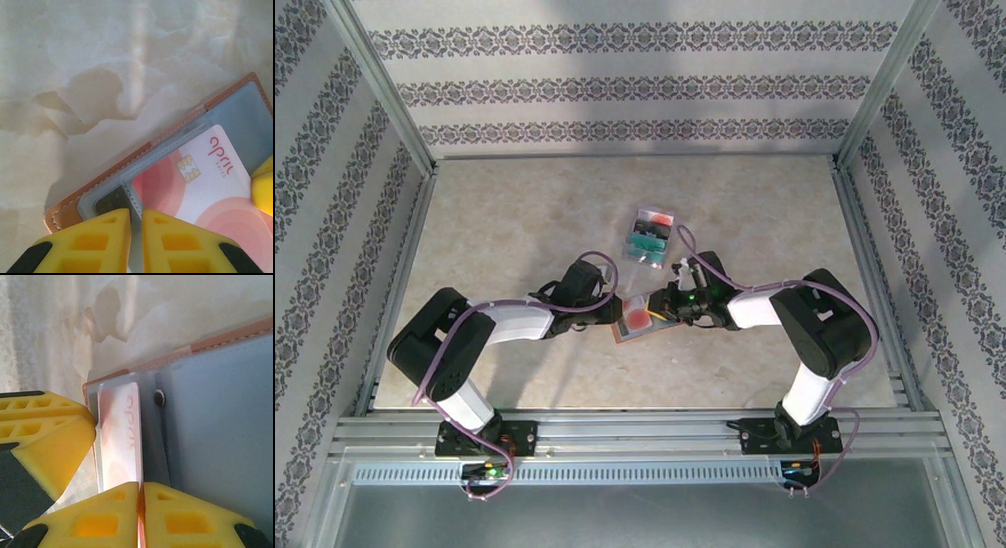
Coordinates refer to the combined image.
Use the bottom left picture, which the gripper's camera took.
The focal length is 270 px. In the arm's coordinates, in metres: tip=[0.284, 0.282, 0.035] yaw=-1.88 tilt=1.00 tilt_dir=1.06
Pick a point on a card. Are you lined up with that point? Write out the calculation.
Card: at (120, 424)
Going straight down, the gripper lands at: (181, 479)
Error right in the image ≈ -0.034 m
Error up in the image ≈ 0.012 m
Image right, in the arm's axes = (cos(yaw), sin(yaw)) = (cos(-1.88), sin(-1.88)) = (-0.304, -0.953)
Image up, in the arm's axes = (-sin(yaw), cos(yaw)) = (0.953, -0.304)
Move = error right * image right + error up * image up = -0.034 * (-0.304, -0.953) + 0.012 * (0.953, -0.304) = (0.022, 0.029) m
Target = tip + move = (0.284, 0.282) + (0.022, 0.029) = (0.306, 0.311) m
Distance to move = sqrt(0.022^2 + 0.029^2) = 0.036 m
Lined up (within 0.02 m)? 0.036 >= 0.02, so no
